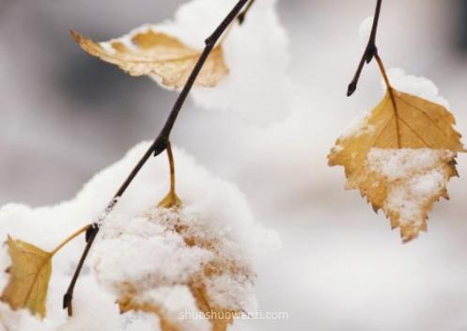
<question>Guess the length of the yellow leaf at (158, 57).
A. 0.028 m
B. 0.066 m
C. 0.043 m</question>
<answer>C</answer>
